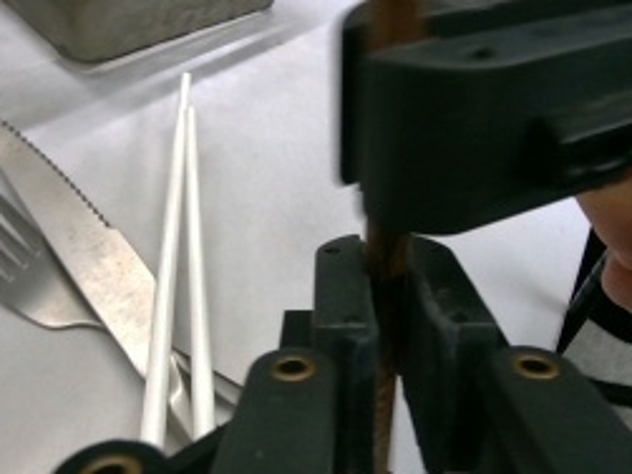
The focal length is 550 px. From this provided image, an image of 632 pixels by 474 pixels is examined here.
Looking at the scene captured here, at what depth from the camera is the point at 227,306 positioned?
0.20 meters

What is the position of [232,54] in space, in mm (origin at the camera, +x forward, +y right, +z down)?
(286, -43, -95)

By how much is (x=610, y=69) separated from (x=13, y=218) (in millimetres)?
176

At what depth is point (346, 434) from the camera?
0.08 m

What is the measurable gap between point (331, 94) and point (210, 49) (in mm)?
70

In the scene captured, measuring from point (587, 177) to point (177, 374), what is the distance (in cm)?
13.7

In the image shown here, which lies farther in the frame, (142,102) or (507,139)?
(142,102)

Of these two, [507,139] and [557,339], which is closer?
[507,139]

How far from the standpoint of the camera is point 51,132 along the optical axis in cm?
20.7

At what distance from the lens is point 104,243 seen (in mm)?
181

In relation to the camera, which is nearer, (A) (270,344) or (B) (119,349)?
(B) (119,349)

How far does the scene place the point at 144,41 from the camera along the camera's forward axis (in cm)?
24.7

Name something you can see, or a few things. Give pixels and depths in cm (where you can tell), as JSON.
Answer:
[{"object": "serrated knife", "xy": [71, 253], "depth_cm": 17.5}, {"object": "thin brown stick", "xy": [383, 354]}]

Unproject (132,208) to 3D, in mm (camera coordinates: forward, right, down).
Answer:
(205, -68, -11)

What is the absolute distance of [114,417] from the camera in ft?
0.53

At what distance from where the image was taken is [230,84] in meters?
0.27

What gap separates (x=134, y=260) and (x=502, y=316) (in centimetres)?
17.7

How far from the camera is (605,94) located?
63 millimetres
